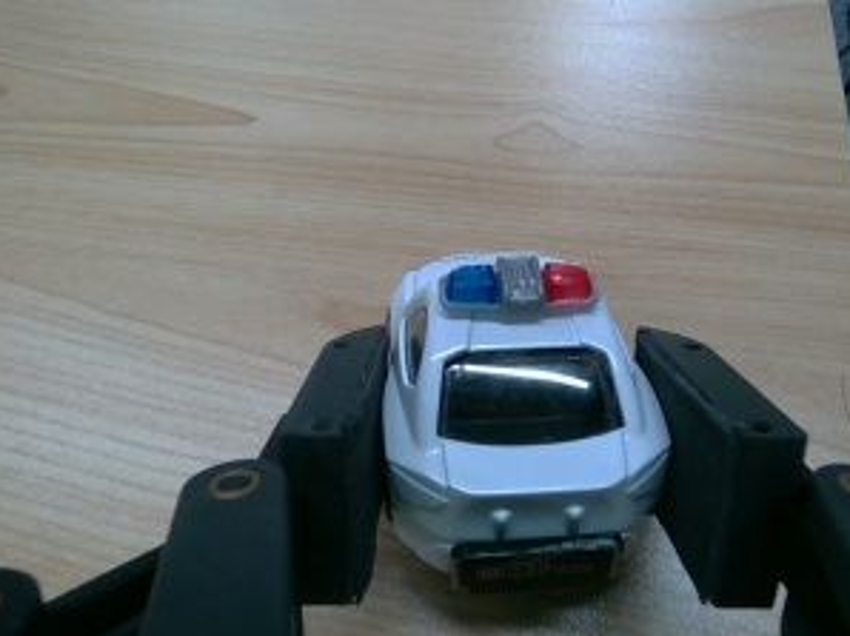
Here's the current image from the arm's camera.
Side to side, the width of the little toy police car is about 4 centimeters.
